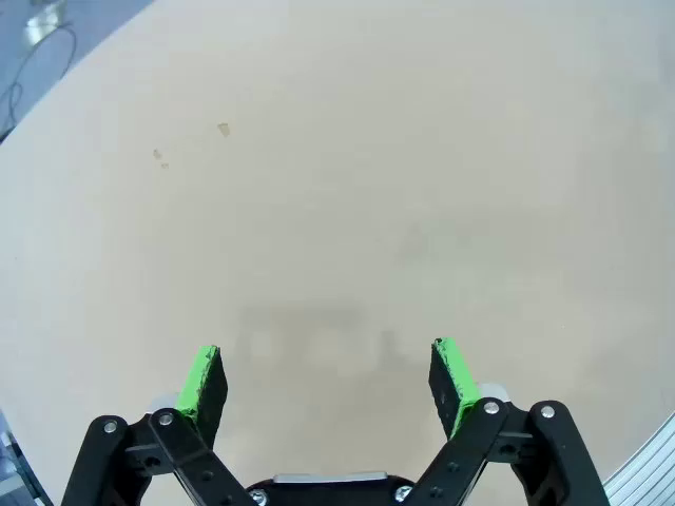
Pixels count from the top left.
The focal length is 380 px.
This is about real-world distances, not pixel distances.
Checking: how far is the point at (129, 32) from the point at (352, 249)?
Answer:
about 32.7 centimeters
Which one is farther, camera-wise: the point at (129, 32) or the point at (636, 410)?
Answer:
the point at (129, 32)
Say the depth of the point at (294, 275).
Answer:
about 25.9 centimeters
